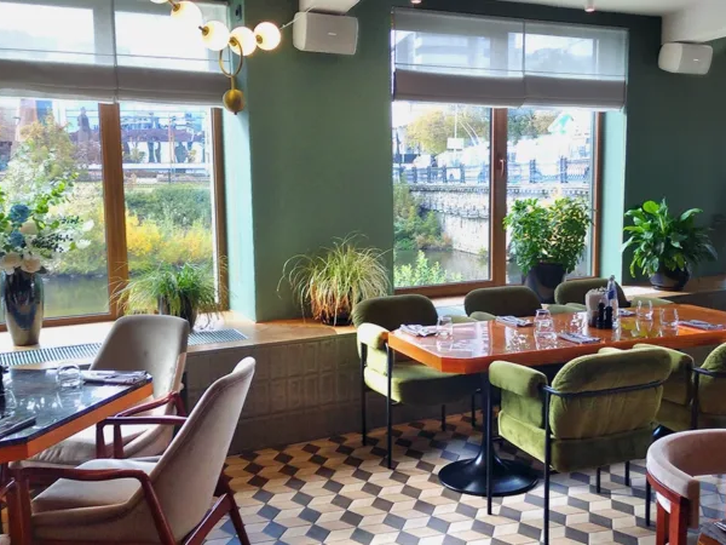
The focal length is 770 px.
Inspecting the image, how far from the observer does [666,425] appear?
3825 mm

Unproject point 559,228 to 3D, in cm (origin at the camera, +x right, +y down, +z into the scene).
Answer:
(151, -34, 582)

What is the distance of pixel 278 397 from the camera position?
4.77 meters

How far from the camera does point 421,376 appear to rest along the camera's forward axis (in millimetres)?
4296

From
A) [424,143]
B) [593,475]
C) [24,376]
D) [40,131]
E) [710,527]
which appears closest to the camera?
[710,527]

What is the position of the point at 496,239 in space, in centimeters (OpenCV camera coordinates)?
(112, -28, 635)

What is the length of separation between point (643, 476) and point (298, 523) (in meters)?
1.91

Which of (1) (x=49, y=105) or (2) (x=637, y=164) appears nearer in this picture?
(1) (x=49, y=105)

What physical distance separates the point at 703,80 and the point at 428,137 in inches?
109

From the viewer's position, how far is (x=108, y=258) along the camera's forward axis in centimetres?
531

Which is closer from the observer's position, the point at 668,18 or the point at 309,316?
the point at 309,316

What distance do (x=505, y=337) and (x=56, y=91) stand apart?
10.00 feet

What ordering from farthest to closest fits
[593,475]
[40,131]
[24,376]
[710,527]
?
[40,131] > [593,475] > [24,376] > [710,527]

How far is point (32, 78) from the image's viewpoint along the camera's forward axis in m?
4.70

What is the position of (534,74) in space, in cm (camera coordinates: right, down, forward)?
(137, -158, 606)

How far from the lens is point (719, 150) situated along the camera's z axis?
6931mm

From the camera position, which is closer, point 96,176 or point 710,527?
point 710,527

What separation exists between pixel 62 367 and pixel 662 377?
2646 millimetres

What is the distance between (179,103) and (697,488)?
4096 millimetres

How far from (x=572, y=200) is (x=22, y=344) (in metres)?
4.03

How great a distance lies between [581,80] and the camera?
622cm

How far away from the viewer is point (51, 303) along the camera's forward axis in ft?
17.1

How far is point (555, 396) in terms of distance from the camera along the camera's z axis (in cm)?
324
